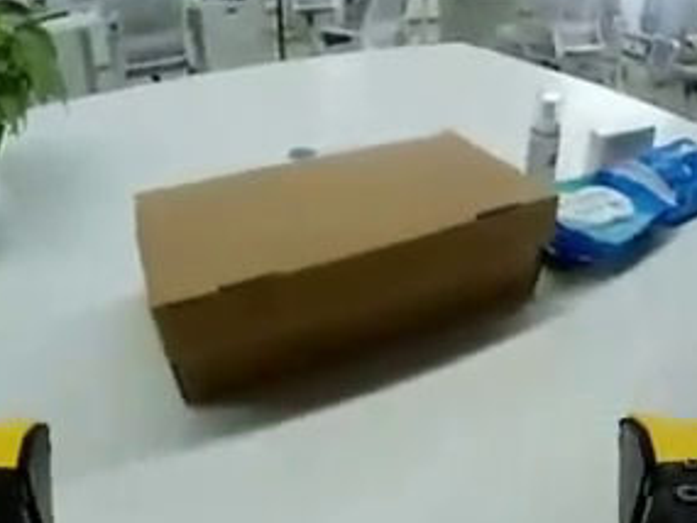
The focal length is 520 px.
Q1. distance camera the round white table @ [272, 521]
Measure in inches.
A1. about 10.2 in

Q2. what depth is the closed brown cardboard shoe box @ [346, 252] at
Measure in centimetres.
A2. about 31.3 cm

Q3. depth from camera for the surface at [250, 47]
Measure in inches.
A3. about 120.5 in

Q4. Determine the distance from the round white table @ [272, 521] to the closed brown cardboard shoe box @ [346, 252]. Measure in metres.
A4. about 0.165 m

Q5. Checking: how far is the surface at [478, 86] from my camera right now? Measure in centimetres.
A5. about 95.1 cm

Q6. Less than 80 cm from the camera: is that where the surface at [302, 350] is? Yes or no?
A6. yes

